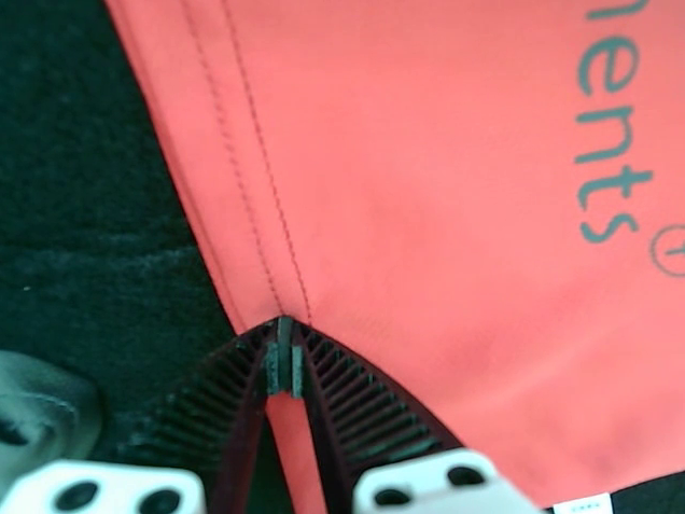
| camera proximity pixel column 77, row 374 vs pixel column 673, row 336 | Pixel column 77, row 374. |
| camera-to-red shirt seen at column 429, row 204 distance | 0.118 m. |
| d(pixel column 500, row 410, the red shirt seen at column 429, row 204) | 0.068 m. |
| pixel column 508, row 194 / pixel column 339, row 322 distance | 0.053 m. |
| sensor-to-pixel column 500, row 410 distance | 0.145 m. |
| pixel column 247, row 288 range from camera | 0.118 m. |
| camera range to pixel column 479, row 280 | 0.129 m. |
